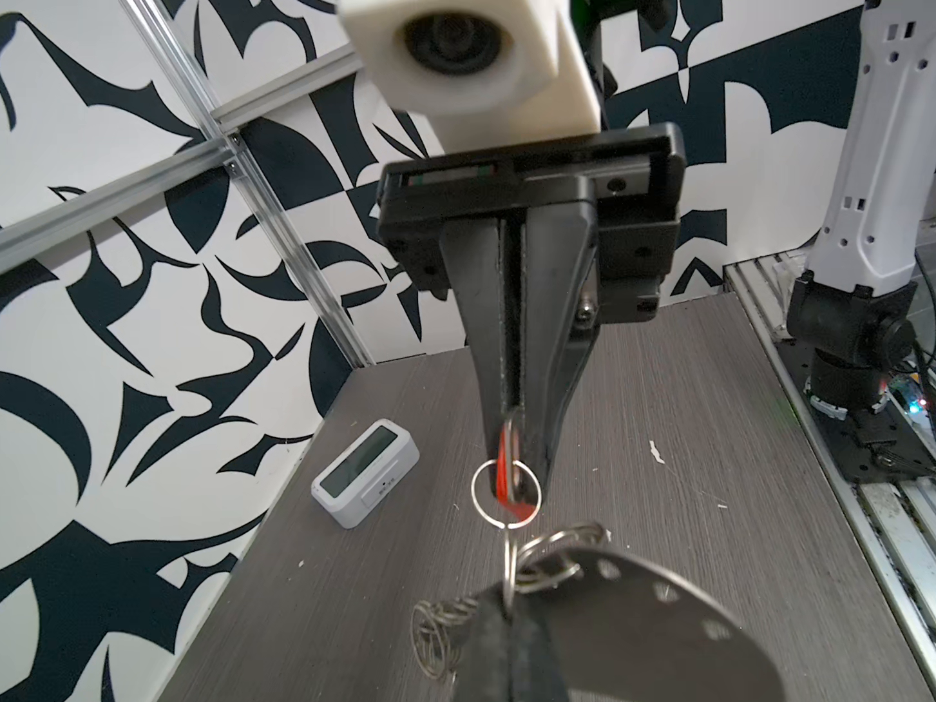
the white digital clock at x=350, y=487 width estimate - 8.4 centimetres.
